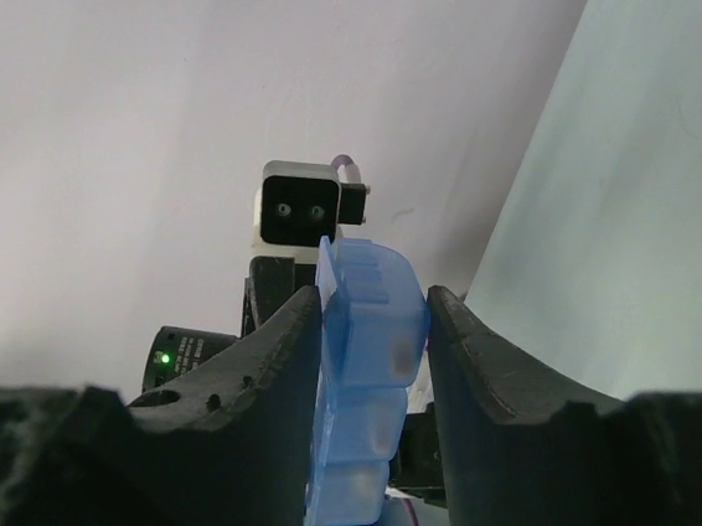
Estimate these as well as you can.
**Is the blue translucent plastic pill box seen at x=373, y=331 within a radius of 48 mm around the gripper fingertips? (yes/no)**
Yes

